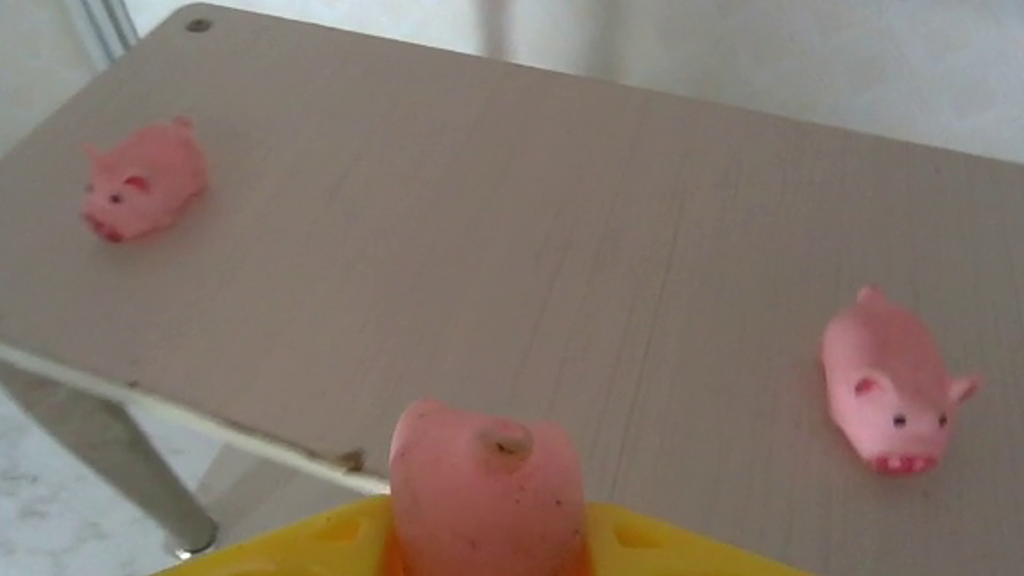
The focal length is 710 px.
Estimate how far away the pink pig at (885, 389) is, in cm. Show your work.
Physical size: about 3.4 cm
Edges: (844, 431), (933, 342)
Size in the image = sqrt((933 - 844)^2 + (431 - 342)^2) = 126 px
Depth = focal length * physical size / size in the image = 710 * 3.4 / 126 = 19.2 cm
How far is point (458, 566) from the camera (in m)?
0.079
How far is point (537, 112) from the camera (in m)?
0.296
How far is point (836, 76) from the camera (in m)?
0.459
